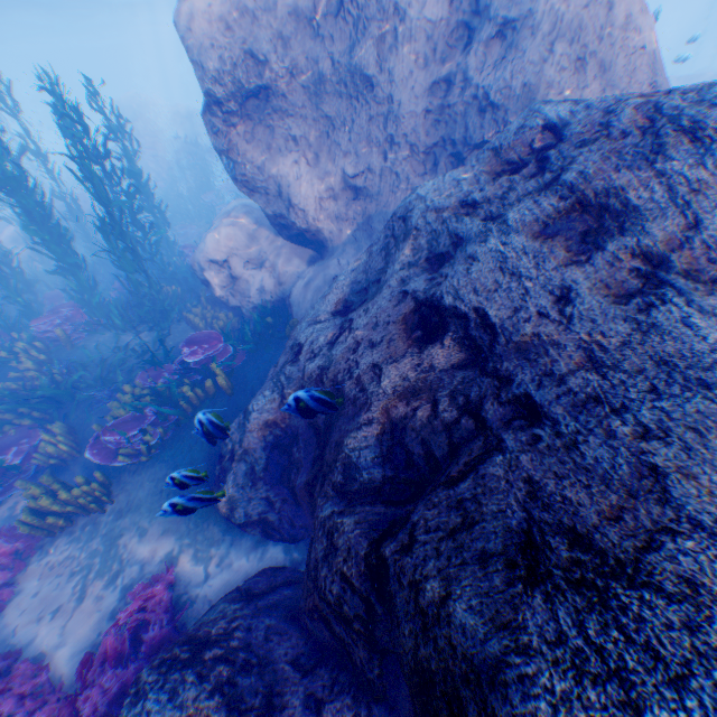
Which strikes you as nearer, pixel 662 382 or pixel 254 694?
pixel 662 382

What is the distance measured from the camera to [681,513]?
192 centimetres

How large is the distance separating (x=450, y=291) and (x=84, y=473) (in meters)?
8.16

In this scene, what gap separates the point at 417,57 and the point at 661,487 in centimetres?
863

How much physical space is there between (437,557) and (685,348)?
234cm

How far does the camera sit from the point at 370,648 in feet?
10.1

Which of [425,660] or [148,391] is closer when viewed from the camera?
[425,660]

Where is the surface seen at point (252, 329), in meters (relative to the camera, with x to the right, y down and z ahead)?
(-2.86, -0.77, 9.67)

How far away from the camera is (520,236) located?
3.99m

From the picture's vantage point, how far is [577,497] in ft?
7.39

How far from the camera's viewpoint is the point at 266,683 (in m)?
3.47

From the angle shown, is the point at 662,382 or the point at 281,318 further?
the point at 281,318

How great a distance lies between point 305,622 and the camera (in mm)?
3859

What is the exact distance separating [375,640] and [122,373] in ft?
29.1

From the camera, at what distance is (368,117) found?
796 cm

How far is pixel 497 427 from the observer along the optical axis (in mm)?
3129

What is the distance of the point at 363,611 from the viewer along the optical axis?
3047mm

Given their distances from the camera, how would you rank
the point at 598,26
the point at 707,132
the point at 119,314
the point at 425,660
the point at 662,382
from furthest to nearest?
the point at 119,314, the point at 598,26, the point at 707,132, the point at 662,382, the point at 425,660

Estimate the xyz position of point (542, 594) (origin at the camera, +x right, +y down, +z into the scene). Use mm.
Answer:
(952, 1218, 1852)

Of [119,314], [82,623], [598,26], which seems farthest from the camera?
[119,314]

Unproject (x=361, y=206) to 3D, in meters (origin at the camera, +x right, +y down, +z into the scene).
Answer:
(0.07, -3.71, 8.76)

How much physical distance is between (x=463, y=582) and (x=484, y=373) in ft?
6.67

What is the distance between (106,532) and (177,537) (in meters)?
1.55
